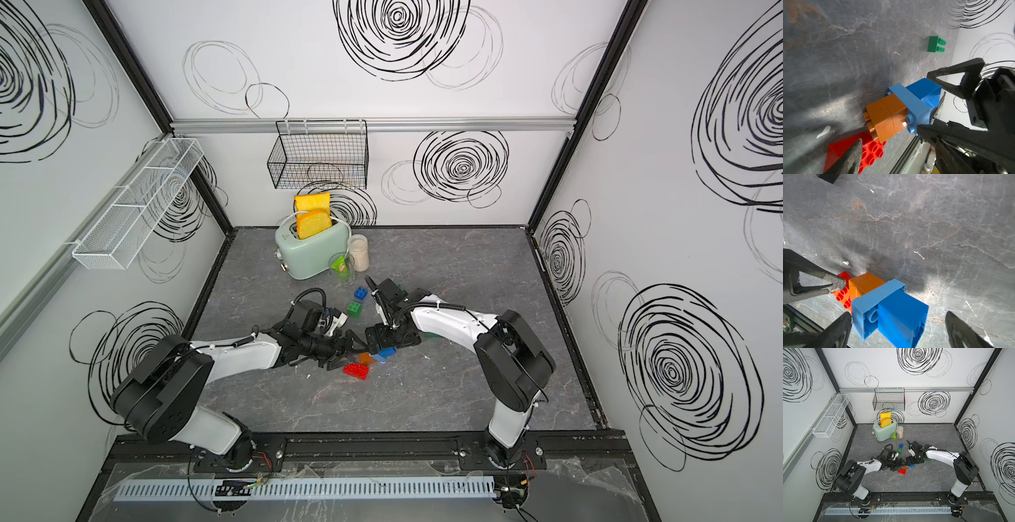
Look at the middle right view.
### Give me the range from the camera to the bench located at <942, 234>. Report lengths in millimeters. Just the number.
108

### Give me the range from the camera to the joined bricks located at <876, 294>. Report lengths in millimeters. Just the number.
103

### Give me the range from the camera to pixel <987, 207>. Report lengths in millimeters. Just the number.
91

